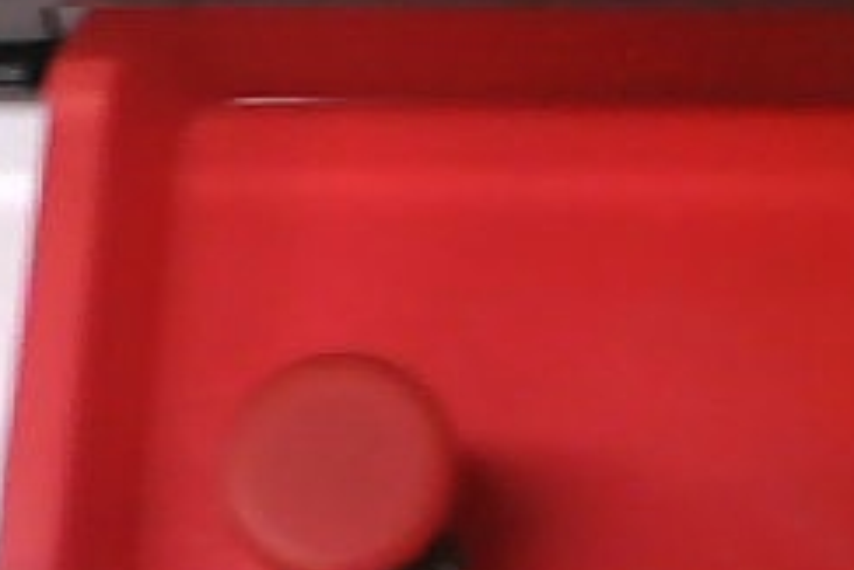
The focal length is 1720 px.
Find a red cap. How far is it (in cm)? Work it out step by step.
Position in the image: (341, 445)
Opposite edges: (229, 470), (453, 470)
Size in the image = 453 − 229 = 224 px
Actual size ≈ 3.5 cm
Depth = focal length × actual size ÷ size in the image = 1720 × 3.5 ÷ 224 = 26.9 cm
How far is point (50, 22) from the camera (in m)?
0.37
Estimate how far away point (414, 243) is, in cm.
36.5
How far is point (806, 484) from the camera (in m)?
0.34
